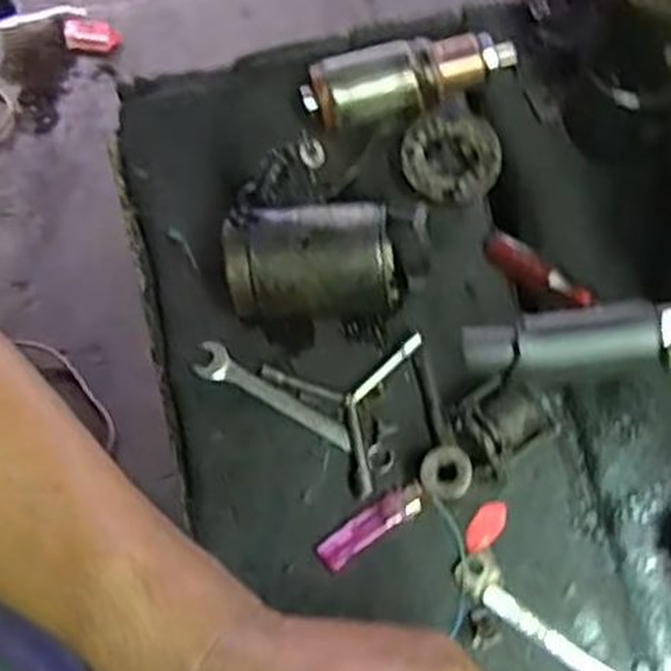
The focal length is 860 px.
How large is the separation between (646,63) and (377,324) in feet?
0.83

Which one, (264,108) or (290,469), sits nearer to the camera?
(290,469)

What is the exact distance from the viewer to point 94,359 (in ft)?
5.11

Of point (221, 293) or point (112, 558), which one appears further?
point (221, 293)

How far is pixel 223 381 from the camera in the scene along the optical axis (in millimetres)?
653

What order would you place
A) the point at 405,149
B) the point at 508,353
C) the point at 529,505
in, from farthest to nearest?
1. the point at 405,149
2. the point at 529,505
3. the point at 508,353

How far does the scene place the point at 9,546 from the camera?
0.30 metres

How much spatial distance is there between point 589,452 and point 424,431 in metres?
0.12

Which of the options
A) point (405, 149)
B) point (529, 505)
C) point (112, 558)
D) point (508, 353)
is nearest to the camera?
point (112, 558)

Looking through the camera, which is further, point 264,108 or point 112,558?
point 264,108

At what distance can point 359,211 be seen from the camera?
62.6 centimetres

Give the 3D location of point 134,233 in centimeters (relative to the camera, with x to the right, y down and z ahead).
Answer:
(-15.7, -7.7, 74.1)

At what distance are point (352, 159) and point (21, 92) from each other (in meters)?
1.26

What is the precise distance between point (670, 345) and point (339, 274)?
0.936 ft

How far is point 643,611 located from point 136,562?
0.39 meters

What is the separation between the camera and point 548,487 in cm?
59.2

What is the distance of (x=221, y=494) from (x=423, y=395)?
0.537 ft

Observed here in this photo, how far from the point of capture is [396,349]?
0.65 m

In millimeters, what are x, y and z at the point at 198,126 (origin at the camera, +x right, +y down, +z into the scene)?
(-102, -158, 726)

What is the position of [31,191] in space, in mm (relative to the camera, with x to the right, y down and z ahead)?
(-546, -249, 1727)

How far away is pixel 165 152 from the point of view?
28.61 inches

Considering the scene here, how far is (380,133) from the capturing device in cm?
70.0

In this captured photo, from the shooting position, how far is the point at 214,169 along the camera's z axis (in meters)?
0.71
